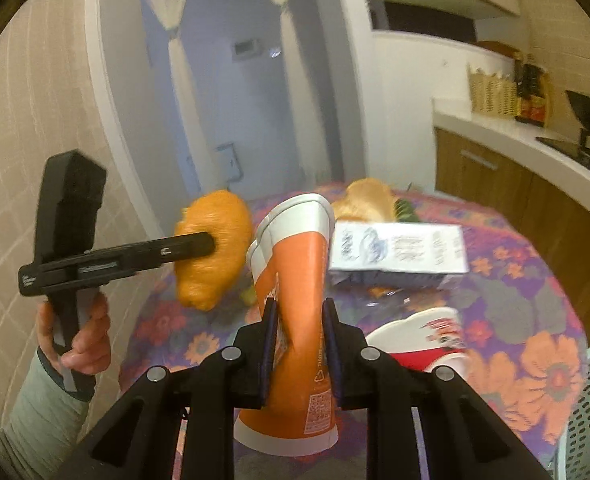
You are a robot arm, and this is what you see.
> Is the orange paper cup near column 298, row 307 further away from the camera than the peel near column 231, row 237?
no
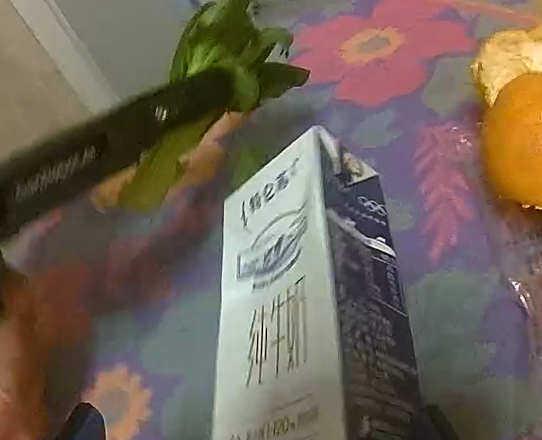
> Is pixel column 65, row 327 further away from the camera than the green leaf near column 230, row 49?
yes
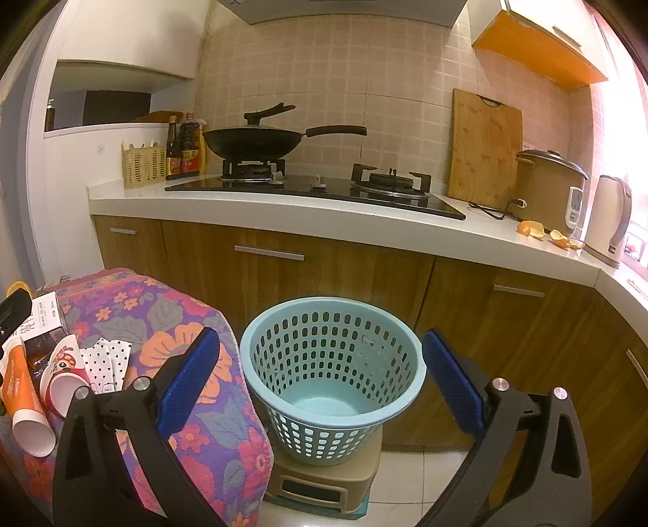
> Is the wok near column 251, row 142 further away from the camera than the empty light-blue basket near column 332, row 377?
yes
